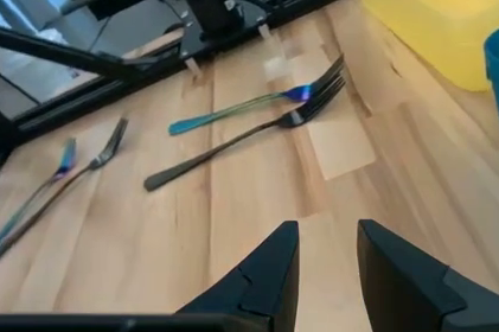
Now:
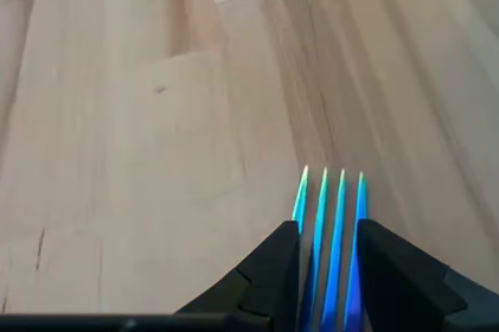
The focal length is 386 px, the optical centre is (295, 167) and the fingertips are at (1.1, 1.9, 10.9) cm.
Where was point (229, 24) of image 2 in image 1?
[335, 193]
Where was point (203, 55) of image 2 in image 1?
[321, 215]
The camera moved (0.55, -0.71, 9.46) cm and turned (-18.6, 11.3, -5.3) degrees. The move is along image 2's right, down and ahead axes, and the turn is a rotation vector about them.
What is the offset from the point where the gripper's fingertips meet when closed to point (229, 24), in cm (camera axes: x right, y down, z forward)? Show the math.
Match in image 1: (335, 193)
Lens distortion: small
Without the rotation = (335, 193) rotated by (18.6, -11.3, 5.3) degrees = (261, 65)
Parallax in y = 65 − 24 = 41 px
Pixels from centre = 65 − 167 = -102 px
Depth = (focal length × move down − pixels from centre × move ahead) ÷ parallax = (386 × (-0.71) − (-102) × 9.46) ÷ 41 = (-274.06 − (-964.92)) ÷ 41 = 690.86 ÷ 41 = 16.9 cm
Right of the camera = (x − centre x) × depth ÷ focal length = (229 − 295) × 16.9 ÷ 386 = -2.9 cm
Down from the camera = (y − centre y) × depth ÷ focal length = (24 − 167) × 16.9 ÷ 386 = -6.3 cm
Offset = (right, down, depth) − fingertips = (-2.9, -6.3, 16.9) − (1.1, 1.9, 10.9) = (-4.0, -8.2, 6.0) cm
Would the fingertips close on that exact spot? no
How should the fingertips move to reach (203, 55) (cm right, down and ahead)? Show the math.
Match in image 1: (321, 215)
Lens distortion: small
Without the rotation = (321, 215) rotated by (18.6, -11.3, 5.3) degrees = (245, 87)
Parallax in x = 245 − 203 = 42 px
Pixels from centre = 245 − 295 = -50 px
Depth = (focal length × move right − pixels from centre × move ahead) ÷ parallax = (386 × 0.55 − (-50) × 9.46) ÷ 42 = (212.3 − (-473)) ÷ 42 = 685.3 ÷ 42 = 16.3 cm
Right of the camera = (x − centre x) × depth ÷ focal length = (203 − 295) × 16.3 ÷ 386 = -3.9 cm
Down from the camera = (y − centre y) × depth ÷ focal length = (55 − 167) × 16.3 ÷ 386 = -4.7 cm
Offset = (right, down, depth) − fingertips = (-3.9, -4.7, 16.3) − (1.1, 1.9, 10.9) = (-5.0, -6.6, 5.4) cm
Would the fingertips close on that exact spot? no
